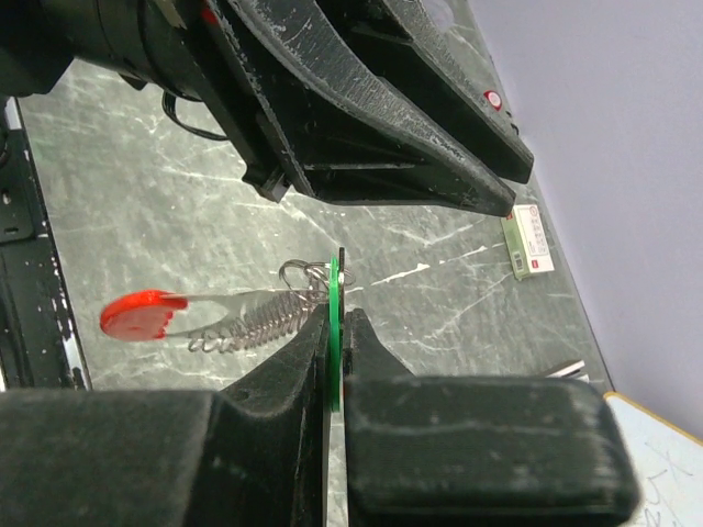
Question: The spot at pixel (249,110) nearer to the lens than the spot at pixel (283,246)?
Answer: yes

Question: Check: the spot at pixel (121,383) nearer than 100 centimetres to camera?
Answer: yes

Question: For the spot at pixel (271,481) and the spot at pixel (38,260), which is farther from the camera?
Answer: the spot at pixel (38,260)

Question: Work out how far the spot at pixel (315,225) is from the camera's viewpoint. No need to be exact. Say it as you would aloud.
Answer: fifty-six centimetres

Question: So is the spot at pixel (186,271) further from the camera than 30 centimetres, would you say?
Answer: yes

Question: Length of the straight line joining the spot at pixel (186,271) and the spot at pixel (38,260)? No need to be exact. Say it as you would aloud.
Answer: fourteen centimetres

